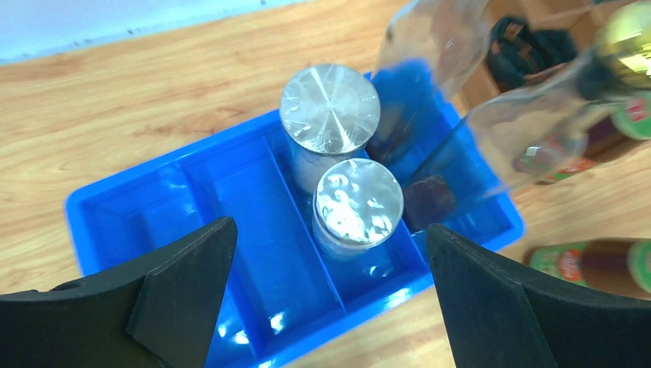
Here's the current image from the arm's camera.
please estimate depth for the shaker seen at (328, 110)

8.8 in

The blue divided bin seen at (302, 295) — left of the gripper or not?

Yes

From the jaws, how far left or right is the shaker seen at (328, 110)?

Left: 0.1 in

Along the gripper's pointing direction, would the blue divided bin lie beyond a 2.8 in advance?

No

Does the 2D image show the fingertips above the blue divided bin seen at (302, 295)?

Yes

